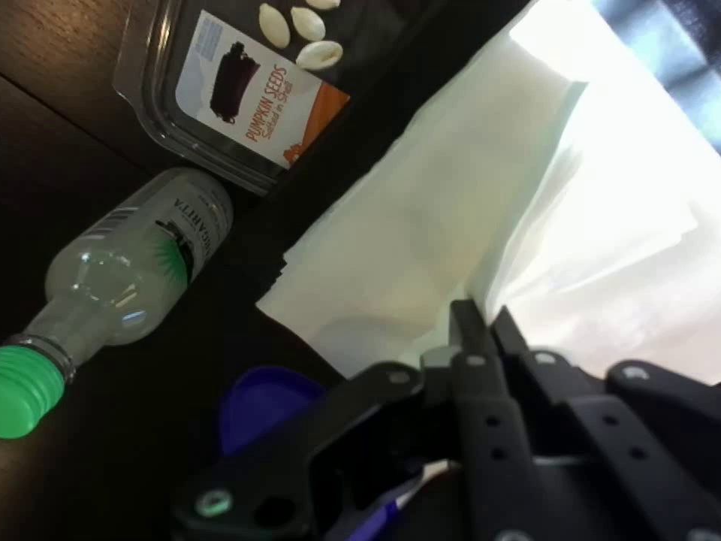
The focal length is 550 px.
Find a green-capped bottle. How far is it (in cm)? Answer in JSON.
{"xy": [131, 248], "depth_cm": 22.0}
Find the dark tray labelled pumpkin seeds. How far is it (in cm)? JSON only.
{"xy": [260, 91], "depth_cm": 26.9}
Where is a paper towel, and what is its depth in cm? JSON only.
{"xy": [650, 301], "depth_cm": 19.4}
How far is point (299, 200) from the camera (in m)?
0.26
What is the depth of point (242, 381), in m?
0.35
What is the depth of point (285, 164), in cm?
28.6
